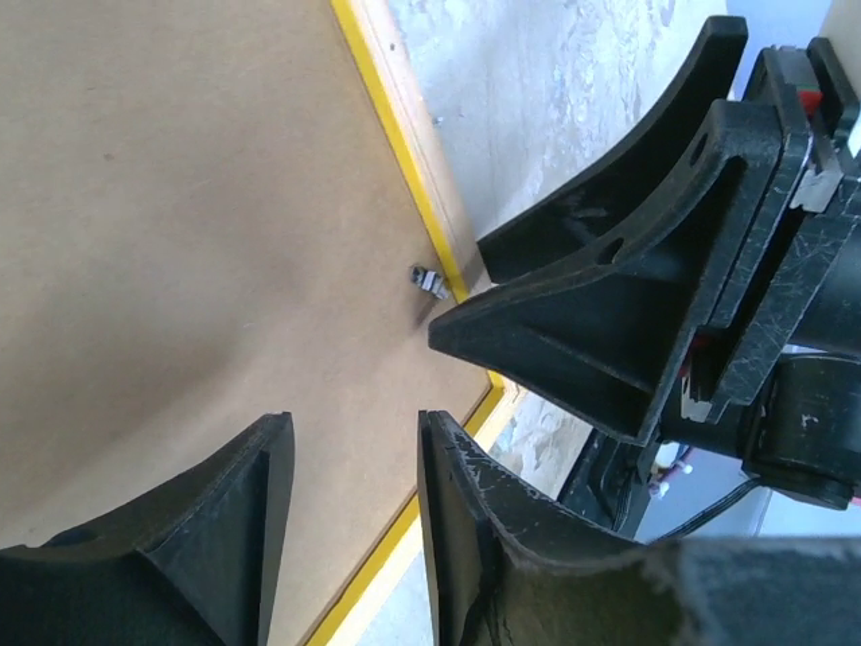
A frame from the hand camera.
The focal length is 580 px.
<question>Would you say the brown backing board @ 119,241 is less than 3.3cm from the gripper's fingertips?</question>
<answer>No.</answer>
